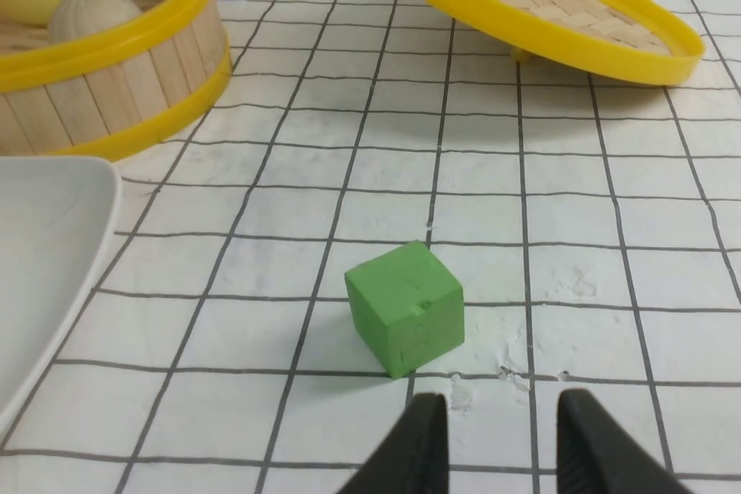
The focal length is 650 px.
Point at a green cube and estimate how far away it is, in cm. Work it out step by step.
Location: (406, 308)
Edges: (379, 255), (436, 357)
Size in the image = √((436 - 379)² + (357 - 255)²) = 117 px
True size ≈ 4.5 cm
Distance = focal length · true size / size in the image = 650 · 4.5 / 117 = 25.0 cm
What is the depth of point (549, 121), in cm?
37.7
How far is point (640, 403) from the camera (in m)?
0.24
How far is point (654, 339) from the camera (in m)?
0.26
